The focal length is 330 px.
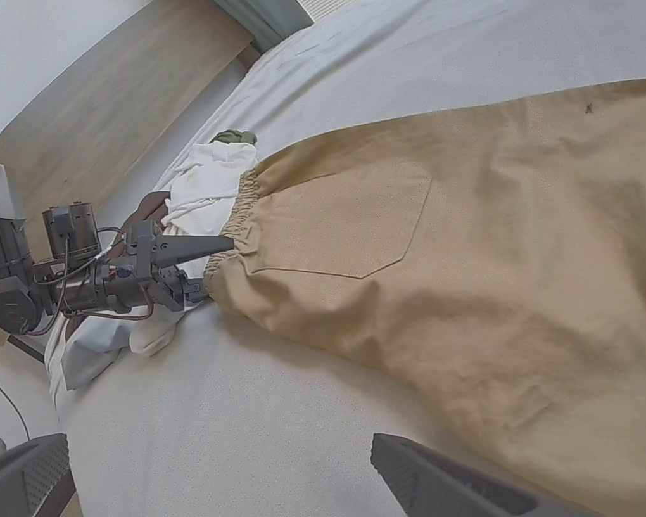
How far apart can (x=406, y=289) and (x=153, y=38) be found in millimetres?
1287

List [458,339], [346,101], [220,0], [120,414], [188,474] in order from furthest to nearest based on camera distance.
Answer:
1. [220,0]
2. [346,101]
3. [120,414]
4. [188,474]
5. [458,339]

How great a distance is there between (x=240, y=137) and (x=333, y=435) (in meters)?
0.557

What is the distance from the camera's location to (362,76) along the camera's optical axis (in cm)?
50.9

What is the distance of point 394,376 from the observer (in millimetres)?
177

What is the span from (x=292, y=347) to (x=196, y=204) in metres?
0.277

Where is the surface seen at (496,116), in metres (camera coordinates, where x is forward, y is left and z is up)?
(0.235, -0.134, 0.103)

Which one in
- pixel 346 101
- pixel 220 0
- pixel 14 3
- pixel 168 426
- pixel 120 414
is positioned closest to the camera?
pixel 168 426

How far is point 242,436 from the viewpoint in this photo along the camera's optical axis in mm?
218

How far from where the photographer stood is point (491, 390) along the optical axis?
0.450ft

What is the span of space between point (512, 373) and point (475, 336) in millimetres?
24

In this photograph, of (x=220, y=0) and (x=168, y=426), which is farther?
(x=220, y=0)

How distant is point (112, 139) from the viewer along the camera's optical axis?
2.812 feet

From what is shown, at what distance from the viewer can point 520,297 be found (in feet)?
0.502

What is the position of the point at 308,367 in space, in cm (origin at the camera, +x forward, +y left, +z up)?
(23.2, 0.8, -7.8)

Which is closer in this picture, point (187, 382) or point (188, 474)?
point (188, 474)

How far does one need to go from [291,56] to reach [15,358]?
4.155 feet

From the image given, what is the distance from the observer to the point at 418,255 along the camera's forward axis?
20.8cm

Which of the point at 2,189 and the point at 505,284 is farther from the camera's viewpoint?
the point at 2,189

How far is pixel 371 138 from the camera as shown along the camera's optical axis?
0.314 m

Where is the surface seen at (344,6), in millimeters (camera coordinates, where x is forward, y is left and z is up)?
(1106, -142, 947)

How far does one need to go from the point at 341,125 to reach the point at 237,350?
32.2 cm

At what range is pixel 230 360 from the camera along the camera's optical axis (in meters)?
0.278
